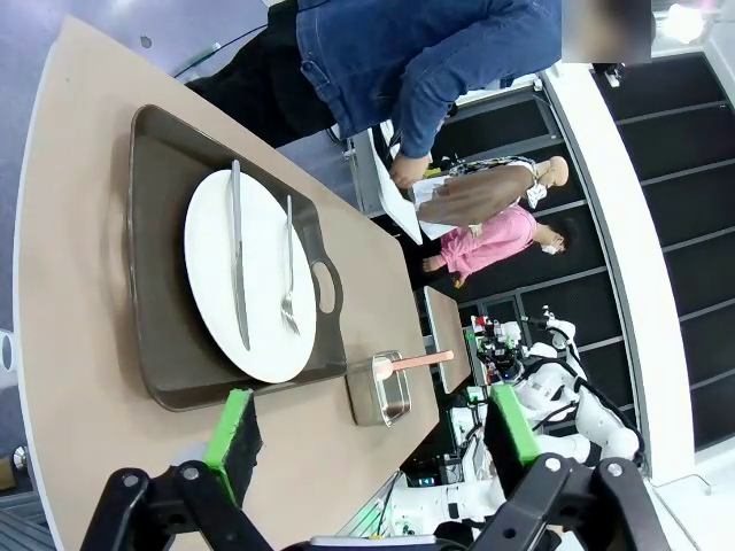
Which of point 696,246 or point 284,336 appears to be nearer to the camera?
point 284,336

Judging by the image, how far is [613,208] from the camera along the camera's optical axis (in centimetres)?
383.0

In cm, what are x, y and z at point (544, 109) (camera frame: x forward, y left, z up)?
(412.3, -199.7, 193.4)

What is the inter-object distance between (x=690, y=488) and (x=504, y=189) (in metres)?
3.803

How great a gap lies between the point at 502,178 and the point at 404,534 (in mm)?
1728

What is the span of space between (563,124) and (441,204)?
2922mm

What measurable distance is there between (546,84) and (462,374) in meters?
3.513

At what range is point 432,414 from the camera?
1171mm

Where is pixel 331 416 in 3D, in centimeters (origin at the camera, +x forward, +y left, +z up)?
(60.0, 5.3, -20.0)

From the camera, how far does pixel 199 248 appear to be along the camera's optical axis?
0.391 meters

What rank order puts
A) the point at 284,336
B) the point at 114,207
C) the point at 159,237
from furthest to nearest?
the point at 284,336 > the point at 159,237 > the point at 114,207

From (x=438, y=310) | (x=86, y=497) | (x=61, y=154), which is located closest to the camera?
(x=86, y=497)

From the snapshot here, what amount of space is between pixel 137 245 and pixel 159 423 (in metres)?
0.155

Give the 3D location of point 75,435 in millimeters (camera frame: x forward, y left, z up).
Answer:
(227, 203, -107)

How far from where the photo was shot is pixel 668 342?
11.479 feet

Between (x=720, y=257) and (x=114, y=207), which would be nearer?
(x=114, y=207)

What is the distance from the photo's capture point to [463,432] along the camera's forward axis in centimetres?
214.1

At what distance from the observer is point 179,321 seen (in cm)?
36.0

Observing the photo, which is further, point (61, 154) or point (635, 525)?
point (61, 154)

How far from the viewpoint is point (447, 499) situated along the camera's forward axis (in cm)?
101.9

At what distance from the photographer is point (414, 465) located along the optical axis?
2258 millimetres

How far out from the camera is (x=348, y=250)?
85.2cm

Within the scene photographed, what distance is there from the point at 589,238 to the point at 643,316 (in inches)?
41.90
